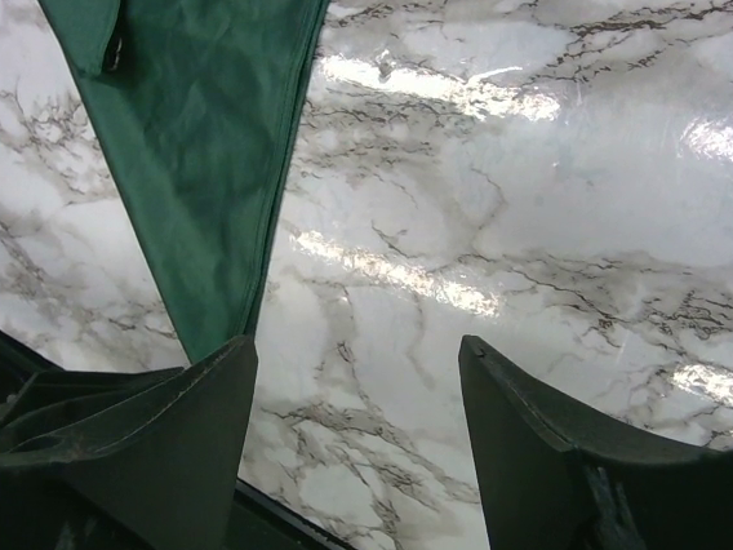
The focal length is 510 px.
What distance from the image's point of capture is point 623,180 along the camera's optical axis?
208 mm

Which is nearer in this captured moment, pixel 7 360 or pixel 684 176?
pixel 684 176

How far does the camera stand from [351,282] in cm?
27.9

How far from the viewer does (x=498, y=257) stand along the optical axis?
238 millimetres

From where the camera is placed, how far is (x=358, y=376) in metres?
0.288

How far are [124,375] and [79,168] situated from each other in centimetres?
16.8

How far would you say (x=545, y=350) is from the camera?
0.235 metres

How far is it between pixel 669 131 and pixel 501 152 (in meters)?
0.067

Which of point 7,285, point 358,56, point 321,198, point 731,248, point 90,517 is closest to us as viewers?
point 90,517

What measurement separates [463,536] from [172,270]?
239 millimetres

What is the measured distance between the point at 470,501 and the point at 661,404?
11.0 cm

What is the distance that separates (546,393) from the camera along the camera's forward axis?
0.317 feet

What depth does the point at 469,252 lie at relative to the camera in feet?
0.802

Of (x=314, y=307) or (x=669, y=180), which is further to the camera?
(x=314, y=307)

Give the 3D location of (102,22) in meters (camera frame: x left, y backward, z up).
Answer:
(0.170, -0.329, 0.163)

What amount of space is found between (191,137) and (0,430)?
0.188 metres

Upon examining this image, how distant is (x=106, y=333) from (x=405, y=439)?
0.254 meters

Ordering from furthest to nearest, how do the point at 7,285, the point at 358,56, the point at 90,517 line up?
1. the point at 7,285
2. the point at 358,56
3. the point at 90,517

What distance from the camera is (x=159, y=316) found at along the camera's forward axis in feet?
1.179

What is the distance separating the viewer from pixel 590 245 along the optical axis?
218 millimetres

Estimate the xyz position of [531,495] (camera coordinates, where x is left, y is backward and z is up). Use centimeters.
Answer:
(-2.7, -8.1, -3.6)

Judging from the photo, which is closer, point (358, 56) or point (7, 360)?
point (358, 56)

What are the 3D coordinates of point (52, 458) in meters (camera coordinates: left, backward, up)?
(0.040, -0.065, -0.023)
